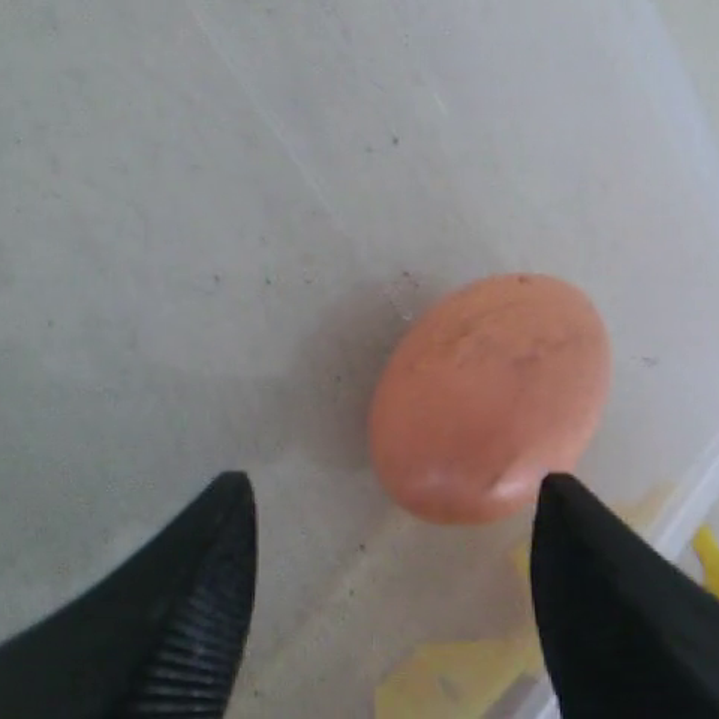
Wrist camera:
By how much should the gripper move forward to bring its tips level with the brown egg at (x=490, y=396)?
Looks like 2.3 cm.

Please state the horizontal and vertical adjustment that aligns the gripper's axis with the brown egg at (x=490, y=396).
1.7 cm right and 1.2 cm up.

